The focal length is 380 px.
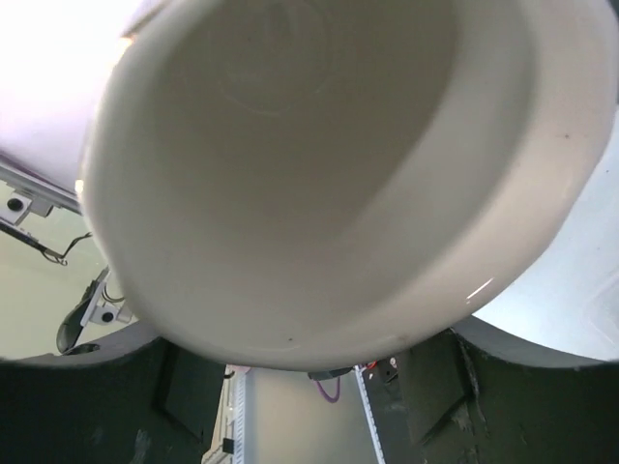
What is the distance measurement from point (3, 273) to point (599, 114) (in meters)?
1.626

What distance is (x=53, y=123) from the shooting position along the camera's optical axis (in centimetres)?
66.0

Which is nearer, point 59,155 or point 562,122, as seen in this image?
point 562,122

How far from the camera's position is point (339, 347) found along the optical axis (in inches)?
3.10

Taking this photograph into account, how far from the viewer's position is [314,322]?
0.268ft

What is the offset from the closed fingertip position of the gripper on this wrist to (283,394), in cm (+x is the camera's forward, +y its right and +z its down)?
(59.7, -5.8, 30.0)

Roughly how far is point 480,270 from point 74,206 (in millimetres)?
826

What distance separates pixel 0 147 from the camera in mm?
679

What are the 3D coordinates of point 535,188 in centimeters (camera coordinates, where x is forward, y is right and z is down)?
(7.0, 4.2, -0.9)

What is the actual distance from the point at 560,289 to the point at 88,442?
44.7 centimetres

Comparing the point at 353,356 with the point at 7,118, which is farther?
the point at 7,118

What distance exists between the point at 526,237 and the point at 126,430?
81 millimetres

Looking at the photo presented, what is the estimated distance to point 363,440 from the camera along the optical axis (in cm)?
52.1

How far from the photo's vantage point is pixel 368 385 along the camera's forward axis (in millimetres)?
561

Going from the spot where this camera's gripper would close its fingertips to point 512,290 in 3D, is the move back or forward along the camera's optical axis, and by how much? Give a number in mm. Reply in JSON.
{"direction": "forward", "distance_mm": 291}

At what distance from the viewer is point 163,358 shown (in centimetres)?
7.8

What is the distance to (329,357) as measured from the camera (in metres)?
0.078

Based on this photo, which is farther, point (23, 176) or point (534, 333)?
point (23, 176)

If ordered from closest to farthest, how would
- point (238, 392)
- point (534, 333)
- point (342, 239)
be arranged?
1. point (342, 239)
2. point (534, 333)
3. point (238, 392)

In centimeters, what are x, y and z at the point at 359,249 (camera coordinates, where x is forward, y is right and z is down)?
(9.3, 1.1, 0.4)

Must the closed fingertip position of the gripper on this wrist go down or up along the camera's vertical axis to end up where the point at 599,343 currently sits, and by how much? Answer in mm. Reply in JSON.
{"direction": "down", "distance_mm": 83}

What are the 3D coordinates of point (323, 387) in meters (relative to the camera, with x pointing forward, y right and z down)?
(0.645, 0.017, 0.261)

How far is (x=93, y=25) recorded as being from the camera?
1.911 ft

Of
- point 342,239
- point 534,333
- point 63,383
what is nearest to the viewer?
point 63,383

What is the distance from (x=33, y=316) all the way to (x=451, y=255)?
160.1 centimetres

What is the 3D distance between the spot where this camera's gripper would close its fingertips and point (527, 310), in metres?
0.360

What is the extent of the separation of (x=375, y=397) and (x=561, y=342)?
261mm
